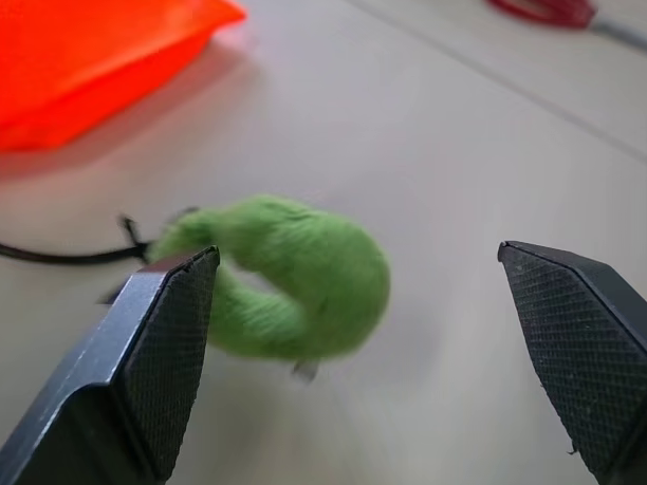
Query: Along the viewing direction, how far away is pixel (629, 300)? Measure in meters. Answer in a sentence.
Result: Pixel (629, 300) is at a depth of 0.068 m.
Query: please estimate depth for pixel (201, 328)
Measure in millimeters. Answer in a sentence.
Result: Pixel (201, 328) is at a depth of 89 mm.
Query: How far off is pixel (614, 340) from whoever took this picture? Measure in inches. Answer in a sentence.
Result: Measured from the camera, pixel (614, 340) is 2.5 in away.
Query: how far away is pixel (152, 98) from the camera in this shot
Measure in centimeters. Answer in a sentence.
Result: The distance between the lens and pixel (152, 98) is 23.7 cm.
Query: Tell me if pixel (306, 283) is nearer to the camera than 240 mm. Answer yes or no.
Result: yes
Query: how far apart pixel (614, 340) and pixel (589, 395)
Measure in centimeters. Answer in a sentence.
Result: Pixel (614, 340) and pixel (589, 395) are 1.2 cm apart.
